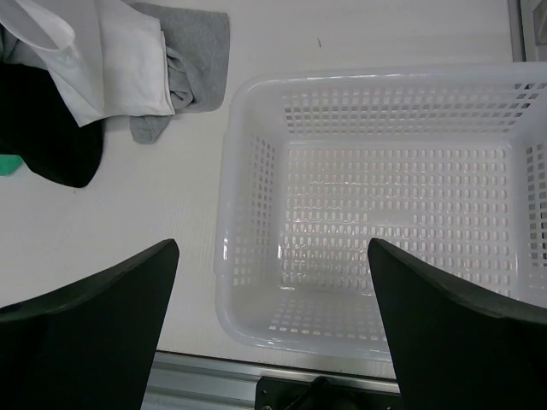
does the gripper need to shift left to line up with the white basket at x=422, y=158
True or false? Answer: false
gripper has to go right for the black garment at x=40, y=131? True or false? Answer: false
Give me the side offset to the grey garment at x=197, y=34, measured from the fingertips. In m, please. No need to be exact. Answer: left 0.11 m
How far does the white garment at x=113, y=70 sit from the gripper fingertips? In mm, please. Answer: ~397 mm
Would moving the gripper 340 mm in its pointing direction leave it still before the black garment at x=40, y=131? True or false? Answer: false
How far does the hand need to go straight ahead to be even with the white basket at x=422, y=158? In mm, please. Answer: ~215 mm
